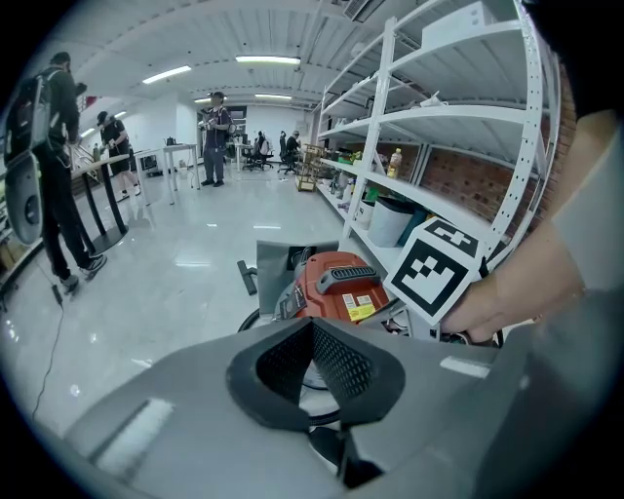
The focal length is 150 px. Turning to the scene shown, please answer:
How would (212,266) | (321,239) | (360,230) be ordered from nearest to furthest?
(212,266) < (360,230) < (321,239)

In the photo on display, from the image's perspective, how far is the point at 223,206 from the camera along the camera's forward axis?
63.43 inches

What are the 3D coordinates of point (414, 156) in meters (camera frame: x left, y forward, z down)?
(-1.000, 1.107, -0.868)

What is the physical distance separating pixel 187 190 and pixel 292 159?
115.58 inches

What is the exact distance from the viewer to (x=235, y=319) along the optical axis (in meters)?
0.597

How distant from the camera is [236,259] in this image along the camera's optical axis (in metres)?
0.914

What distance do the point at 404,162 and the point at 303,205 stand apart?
129.5 centimetres

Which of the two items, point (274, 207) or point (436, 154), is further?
point (274, 207)

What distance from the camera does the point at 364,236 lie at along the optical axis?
102.7cm

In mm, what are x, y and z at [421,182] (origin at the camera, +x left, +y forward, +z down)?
(-1038, 1121, -598)

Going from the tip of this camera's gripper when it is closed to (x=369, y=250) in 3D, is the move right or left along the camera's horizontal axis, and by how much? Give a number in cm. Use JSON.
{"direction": "right", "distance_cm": 48.2}

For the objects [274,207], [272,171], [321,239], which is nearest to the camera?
[321,239]

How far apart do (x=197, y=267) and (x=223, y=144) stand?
2.492 m

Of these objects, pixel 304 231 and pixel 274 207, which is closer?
pixel 304 231

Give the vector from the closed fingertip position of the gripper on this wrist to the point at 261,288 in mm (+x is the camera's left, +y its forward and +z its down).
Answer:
(178, 372, 94)

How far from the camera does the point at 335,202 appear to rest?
5.422 feet

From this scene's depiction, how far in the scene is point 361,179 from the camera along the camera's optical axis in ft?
3.454

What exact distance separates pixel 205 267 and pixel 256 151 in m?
4.321

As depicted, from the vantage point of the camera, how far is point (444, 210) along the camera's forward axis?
455 millimetres

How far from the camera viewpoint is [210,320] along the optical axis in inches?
22.09

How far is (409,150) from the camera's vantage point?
1.156 m

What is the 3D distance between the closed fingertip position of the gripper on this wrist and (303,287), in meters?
0.198

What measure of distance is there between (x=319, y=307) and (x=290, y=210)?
1.571 metres

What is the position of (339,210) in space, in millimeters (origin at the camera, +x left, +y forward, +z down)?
(-294, 1456, -372)

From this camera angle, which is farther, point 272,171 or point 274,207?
point 272,171

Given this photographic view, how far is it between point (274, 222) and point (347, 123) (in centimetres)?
165.3

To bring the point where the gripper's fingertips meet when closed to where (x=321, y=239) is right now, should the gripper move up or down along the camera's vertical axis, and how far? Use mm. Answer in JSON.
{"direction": "up", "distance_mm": 115}
